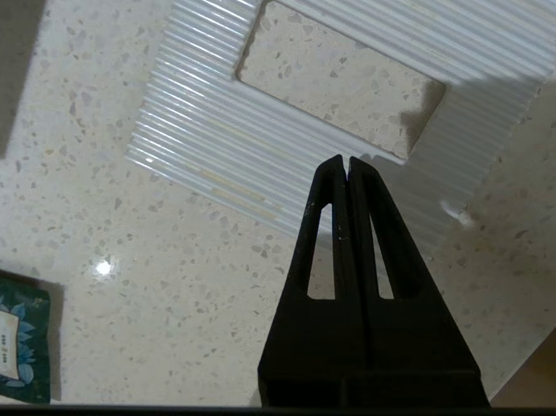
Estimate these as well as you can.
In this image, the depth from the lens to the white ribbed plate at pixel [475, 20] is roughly 14.0 cm.
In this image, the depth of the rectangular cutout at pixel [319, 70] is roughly 14.8 cm.
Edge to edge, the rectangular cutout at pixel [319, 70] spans 2.9 cm.
